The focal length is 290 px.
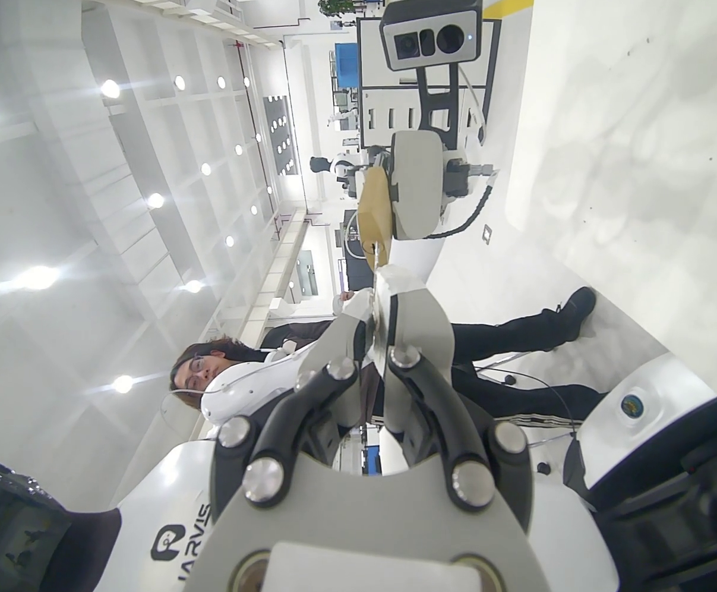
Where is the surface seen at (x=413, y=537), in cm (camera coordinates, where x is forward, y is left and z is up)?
(5.2, -1.0, -4.5)

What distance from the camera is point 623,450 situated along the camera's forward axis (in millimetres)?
556

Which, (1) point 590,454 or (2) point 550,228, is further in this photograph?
(1) point 590,454

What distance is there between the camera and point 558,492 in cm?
38.7

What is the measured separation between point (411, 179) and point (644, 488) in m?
0.813

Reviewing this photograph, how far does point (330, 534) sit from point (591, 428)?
88.9cm

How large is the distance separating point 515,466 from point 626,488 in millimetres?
810

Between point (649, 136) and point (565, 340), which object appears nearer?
point (649, 136)

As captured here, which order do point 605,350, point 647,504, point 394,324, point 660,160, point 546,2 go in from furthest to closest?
point 605,350 > point 647,504 > point 546,2 > point 660,160 > point 394,324

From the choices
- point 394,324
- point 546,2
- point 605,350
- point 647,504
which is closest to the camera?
point 394,324

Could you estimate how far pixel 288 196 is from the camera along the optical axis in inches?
248.73

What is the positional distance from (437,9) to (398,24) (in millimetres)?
26

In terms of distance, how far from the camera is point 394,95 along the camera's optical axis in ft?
5.499

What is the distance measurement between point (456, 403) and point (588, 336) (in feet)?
4.532

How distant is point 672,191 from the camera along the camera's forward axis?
0.229 meters

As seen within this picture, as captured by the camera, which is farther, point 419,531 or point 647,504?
point 647,504

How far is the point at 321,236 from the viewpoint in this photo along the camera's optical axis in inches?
232.33

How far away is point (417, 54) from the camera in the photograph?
0.620 ft

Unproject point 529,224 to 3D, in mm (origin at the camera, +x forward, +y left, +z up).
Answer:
(445, -275, 115)

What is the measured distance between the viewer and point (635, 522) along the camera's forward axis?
51.1cm

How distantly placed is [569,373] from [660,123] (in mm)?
1291

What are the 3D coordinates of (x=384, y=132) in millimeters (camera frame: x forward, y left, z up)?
(1788, -178, 1057)

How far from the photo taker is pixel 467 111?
1.658 m
